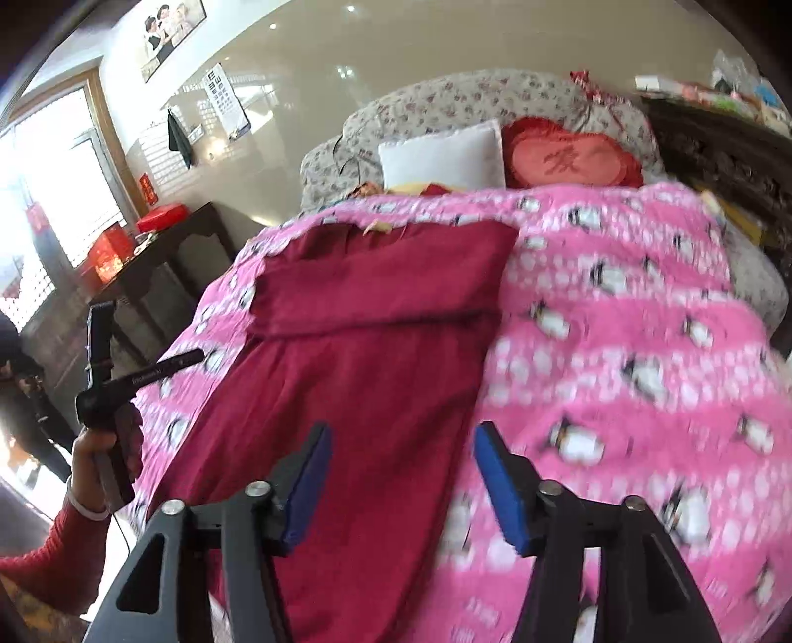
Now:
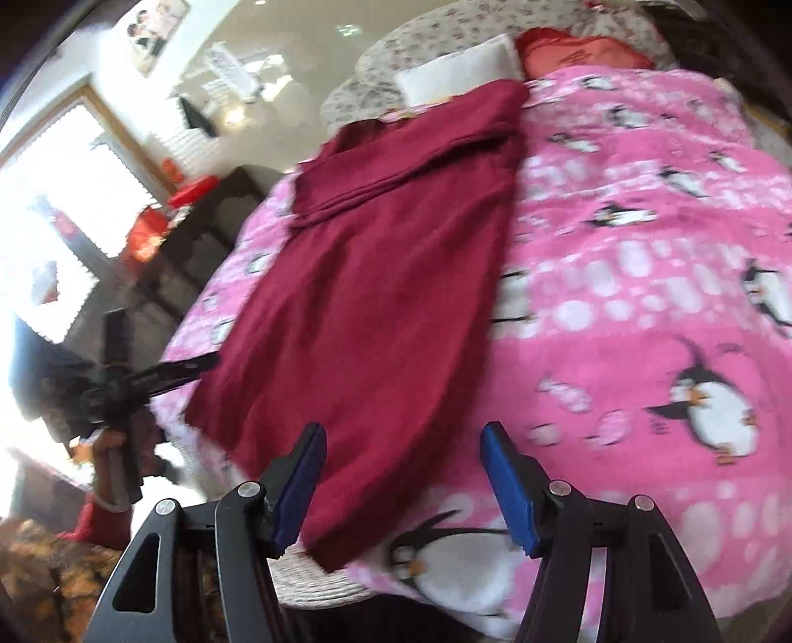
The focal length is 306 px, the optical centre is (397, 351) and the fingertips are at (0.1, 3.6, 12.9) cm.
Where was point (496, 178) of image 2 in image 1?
[462, 370]
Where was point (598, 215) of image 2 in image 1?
[551, 433]
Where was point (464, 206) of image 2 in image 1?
[426, 404]
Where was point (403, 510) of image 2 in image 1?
out of view
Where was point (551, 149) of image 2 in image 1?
[524, 331]
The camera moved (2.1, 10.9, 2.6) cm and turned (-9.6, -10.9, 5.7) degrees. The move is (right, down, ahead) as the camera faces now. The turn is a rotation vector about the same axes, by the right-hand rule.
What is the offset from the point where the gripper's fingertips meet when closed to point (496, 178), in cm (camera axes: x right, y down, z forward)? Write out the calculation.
Same point in image 1: (462, 370)
Lens distortion: too large to triangulate
Estimated depth ≈ 21.2 cm
Right of the camera ≈ 8.1 cm
Down from the camera ≈ -14.2 cm
Offset = (right, down, depth) - fingertips = (8.1, -14.2, 21.2) - (0.1, 3.6, 12.9) = (8.0, -17.8, 8.3) cm
Would the fingertips close on that exact spot? no
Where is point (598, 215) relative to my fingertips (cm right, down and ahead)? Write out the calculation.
Same point in image 1: (551, 433)
Lens distortion: too large to triangulate
Estimated depth ≈ 15.9 cm
Right of the camera ≈ 13.6 cm
Down from the camera ≈ -9.2 cm
Offset = (right, down, depth) - fingertips = (13.6, -9.2, 15.9) - (0.1, 3.6, 12.9) = (13.5, -12.8, 3.0) cm
Would the fingertips close on that exact spot? no
